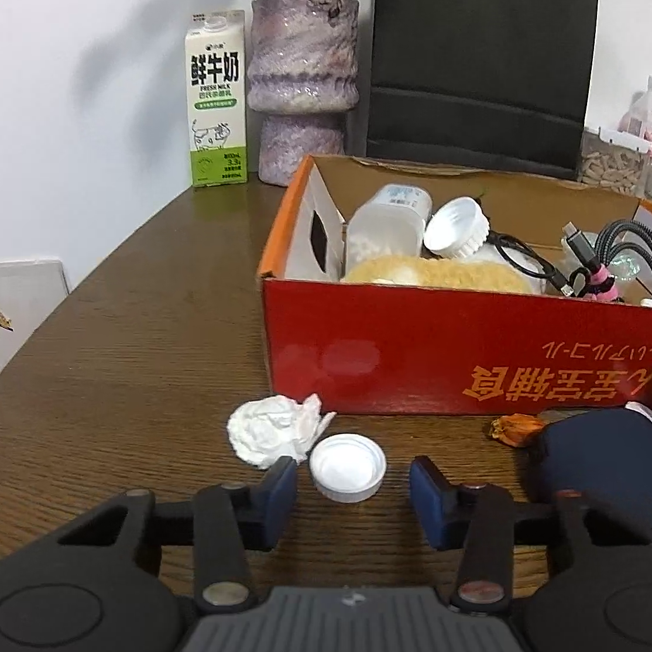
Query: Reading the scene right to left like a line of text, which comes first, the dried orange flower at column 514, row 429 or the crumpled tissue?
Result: the dried orange flower
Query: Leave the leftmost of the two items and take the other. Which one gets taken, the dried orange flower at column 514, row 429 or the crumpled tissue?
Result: the dried orange flower
